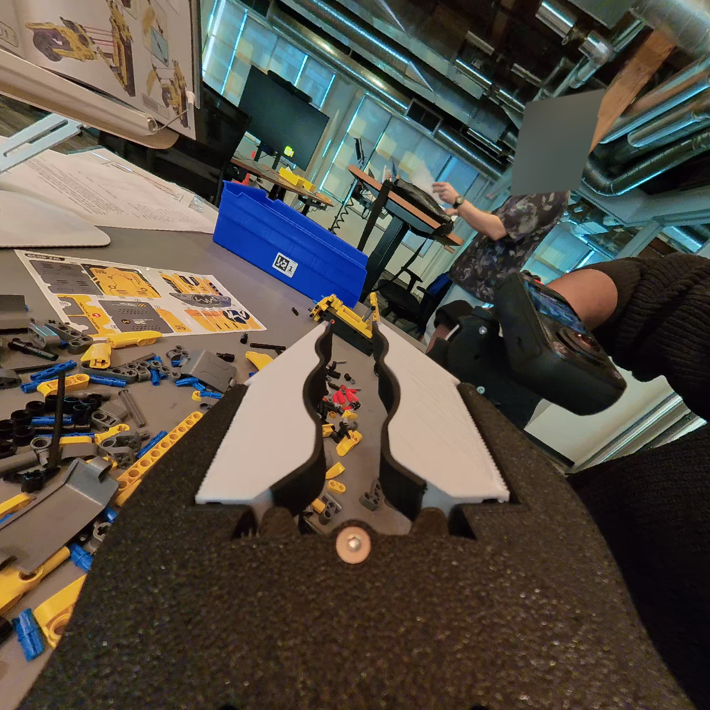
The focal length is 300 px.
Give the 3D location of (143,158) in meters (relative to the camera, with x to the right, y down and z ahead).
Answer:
(-1.214, -1.131, 1.711)

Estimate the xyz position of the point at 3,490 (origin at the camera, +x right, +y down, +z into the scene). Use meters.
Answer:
(-0.160, 0.062, 0.136)

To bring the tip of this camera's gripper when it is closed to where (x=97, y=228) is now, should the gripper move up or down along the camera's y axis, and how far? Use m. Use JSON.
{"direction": "up", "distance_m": 0.136}

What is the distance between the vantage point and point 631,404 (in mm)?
2603

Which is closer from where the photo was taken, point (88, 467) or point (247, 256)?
point (88, 467)

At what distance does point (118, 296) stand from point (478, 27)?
5.063 metres

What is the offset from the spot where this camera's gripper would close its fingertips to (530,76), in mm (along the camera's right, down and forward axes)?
(1901, -3011, 3082)

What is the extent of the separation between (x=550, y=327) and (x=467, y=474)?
0.111 m

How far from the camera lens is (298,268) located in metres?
0.546

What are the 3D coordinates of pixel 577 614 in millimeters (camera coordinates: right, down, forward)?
(33, 39, 44)

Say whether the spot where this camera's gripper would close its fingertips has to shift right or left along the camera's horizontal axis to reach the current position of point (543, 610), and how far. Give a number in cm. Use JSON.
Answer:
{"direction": "right", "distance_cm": 2.8}

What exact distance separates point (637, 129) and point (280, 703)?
3691mm

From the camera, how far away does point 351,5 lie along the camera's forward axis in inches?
148.54

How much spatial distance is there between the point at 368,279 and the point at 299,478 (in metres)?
1.851

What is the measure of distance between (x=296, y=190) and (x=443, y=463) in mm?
4223

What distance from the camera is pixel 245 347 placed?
0.329 meters

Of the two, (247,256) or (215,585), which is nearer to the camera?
(215,585)

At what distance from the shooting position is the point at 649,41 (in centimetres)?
204.5

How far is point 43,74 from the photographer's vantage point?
7.94 inches

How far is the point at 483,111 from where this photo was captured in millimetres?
4278

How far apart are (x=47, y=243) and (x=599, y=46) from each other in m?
3.319

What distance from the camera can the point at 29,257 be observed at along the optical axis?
0.262 meters

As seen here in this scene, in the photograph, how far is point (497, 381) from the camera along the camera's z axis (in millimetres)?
214

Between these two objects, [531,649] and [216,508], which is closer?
[531,649]

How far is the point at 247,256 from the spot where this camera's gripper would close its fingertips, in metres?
0.470

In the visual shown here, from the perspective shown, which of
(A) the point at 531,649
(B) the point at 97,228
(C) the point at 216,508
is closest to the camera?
(A) the point at 531,649

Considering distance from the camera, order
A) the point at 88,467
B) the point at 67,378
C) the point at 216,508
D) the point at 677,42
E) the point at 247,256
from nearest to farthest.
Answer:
the point at 216,508 → the point at 88,467 → the point at 67,378 → the point at 247,256 → the point at 677,42
